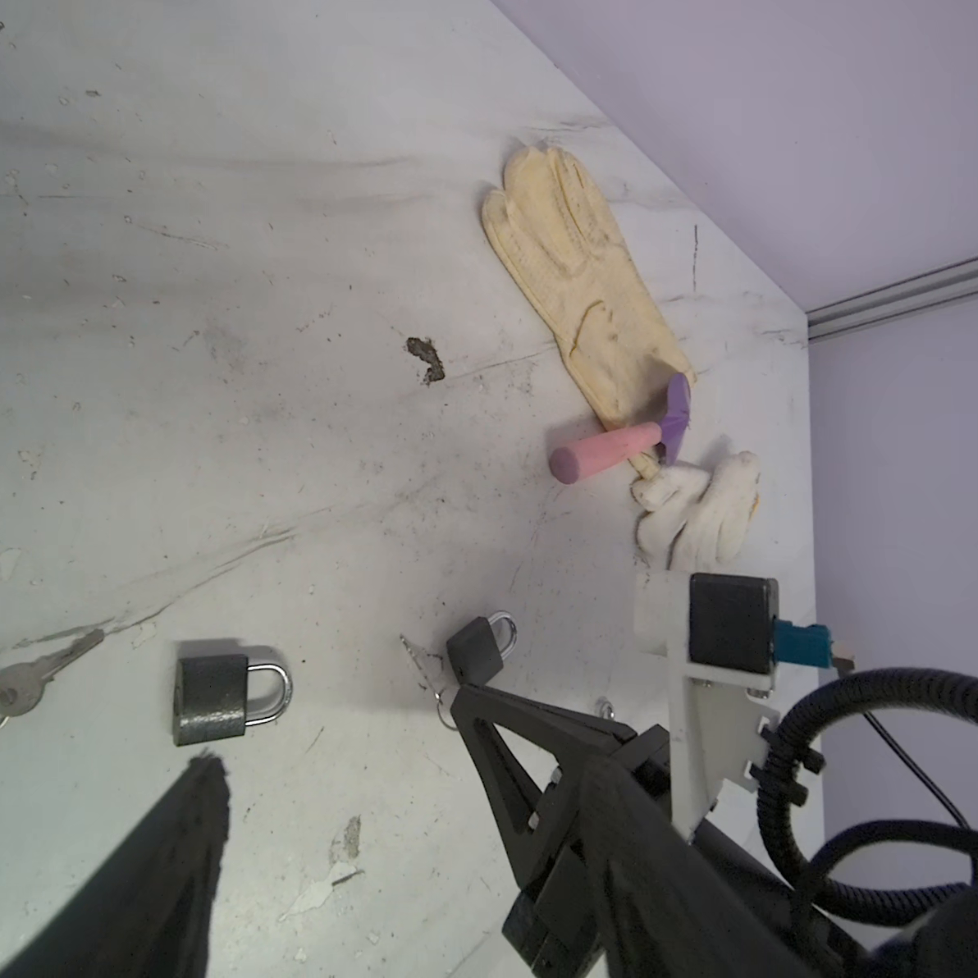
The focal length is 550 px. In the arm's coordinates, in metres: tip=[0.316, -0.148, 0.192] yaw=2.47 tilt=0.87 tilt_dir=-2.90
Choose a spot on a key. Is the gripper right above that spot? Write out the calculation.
Key: pixel (18, 685)
Spot straight below the gripper: (161, 676)
Gap right in the image ≈ -0.049 m
Gap up in the image ≈ 0.001 m
Image right, in the arm's axes = (cos(yaw), sin(yaw)) = (cos(2.47), sin(2.47)) = (-0.783, 0.622)
Image up, in the arm's axes = (-sin(yaw), cos(yaw)) = (-0.622, -0.783)
Move = gap right × image right + gap up × image up = -0.049 × (-0.783, 0.622) + 0.001 × (-0.622, -0.783) = (0.038, -0.031) m
Target = tip + move = (0.316, -0.148) + (0.038, -0.031) = (0.354, -0.179) m
Length of the move = √(0.038² + (-0.031)²) = 0.049 m
Lined up (within 0.02 m)? 0.049 ≥ 0.02, so no
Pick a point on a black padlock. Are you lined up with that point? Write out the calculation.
Black padlock: pixel (209, 678)
Spot straight below the gripper: (161, 676)
Gap right in the image ≈ 0.016 m
Gap up in the image ≈ -0.001 m
Image right, in the arm's axes = (cos(yaw), sin(yaw)) = (cos(2.47), sin(2.47)) = (-0.783, 0.622)
Image up, in the arm's axes = (-sin(yaw), cos(yaw)) = (-0.622, -0.783)
Move = gap right × image right + gap up × image up = 0.016 × (-0.783, 0.622) + (-0.001) × (-0.622, -0.783) = (-0.012, 0.011) m
Target = tip + move = (0.316, -0.148) + (-0.012, 0.011) = (0.304, -0.137) m
Length of the move = √((-0.012)² + 0.011²) = 0.016 m
Lined up (within 0.02 m)? 0.016 < 0.02, so yes
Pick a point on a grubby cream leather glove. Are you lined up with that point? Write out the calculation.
Grubby cream leather glove: pixel (554, 234)
Spot straight below the gripper: (161, 676)
Gap right in the image ≈ 0.244 m
Gap up in the image ≈ 0.270 m
Image right, in the arm's axes = (cos(yaw), sin(yaw)) = (cos(2.47), sin(2.47)) = (-0.783, 0.622)
Image up, in the arm's axes = (-sin(yaw), cos(yaw)) = (-0.622, -0.783)
Move = gap right × image right + gap up × image up = 0.244 × (-0.783, 0.622) + 0.270 × (-0.622, -0.783) = (-0.359, -0.060) m
Target = tip + move = (0.316, -0.148) + (-0.359, -0.060) = (-0.043, -0.208) m
Length of the move = √((-0.359)² + (-0.060)²) = 0.364 m
Lined up (within 0.02 m)? 0.364 ≥ 0.02, so no
